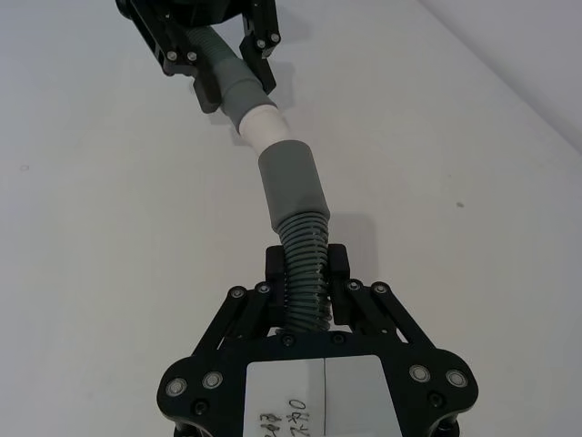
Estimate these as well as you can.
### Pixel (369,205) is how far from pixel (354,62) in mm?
The distance separating pixel (354,62) and pixel (369,205) is roughly 161 mm.

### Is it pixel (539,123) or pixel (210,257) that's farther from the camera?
Of pixel (539,123) and pixel (210,257), the more distant from the viewpoint is pixel (539,123).

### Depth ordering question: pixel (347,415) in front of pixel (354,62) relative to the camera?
Yes

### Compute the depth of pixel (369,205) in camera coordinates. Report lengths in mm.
The camera is separated from pixel (369,205) by 262 mm.

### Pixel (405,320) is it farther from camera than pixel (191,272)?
No

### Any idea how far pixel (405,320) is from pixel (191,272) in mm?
Pixel (191,272) lies at a distance from pixel (405,320) of about 146 mm.

